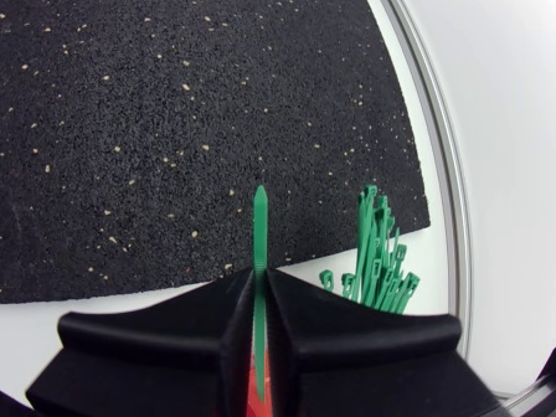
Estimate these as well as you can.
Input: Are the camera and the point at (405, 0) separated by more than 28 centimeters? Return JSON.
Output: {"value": true}
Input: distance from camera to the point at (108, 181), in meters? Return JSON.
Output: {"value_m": 0.183}
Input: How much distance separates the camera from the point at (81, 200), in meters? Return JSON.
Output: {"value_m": 0.172}
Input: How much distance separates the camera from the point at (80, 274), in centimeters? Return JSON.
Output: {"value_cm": 16.5}
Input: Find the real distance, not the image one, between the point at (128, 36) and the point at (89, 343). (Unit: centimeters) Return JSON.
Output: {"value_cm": 26.2}
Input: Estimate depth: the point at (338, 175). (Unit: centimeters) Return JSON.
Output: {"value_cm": 29.3}
